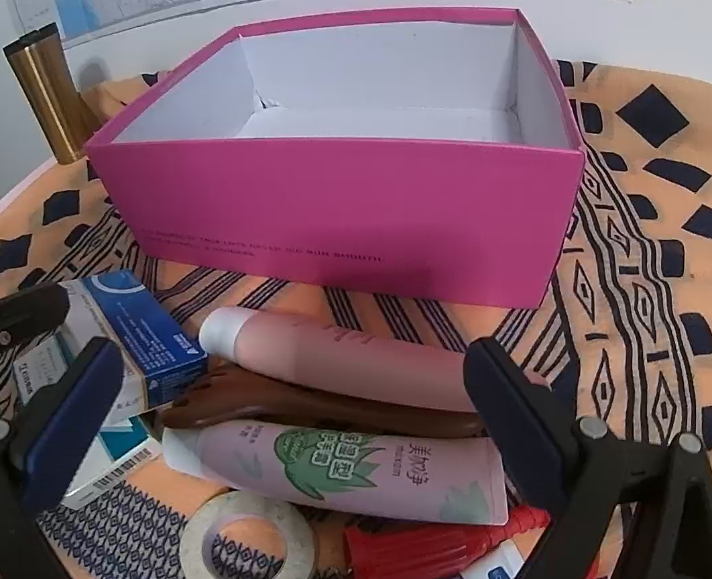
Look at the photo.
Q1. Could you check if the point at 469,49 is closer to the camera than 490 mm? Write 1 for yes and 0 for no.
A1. 1

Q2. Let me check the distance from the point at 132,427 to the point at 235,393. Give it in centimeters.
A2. About 6.2 cm apart.

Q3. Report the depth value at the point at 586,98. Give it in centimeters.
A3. The depth is 32.6 cm.

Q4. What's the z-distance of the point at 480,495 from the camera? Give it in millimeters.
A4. Looks like 144 mm.

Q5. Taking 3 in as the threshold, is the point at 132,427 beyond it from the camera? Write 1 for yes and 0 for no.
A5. 1

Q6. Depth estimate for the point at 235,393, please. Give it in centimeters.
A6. About 17.3 cm.

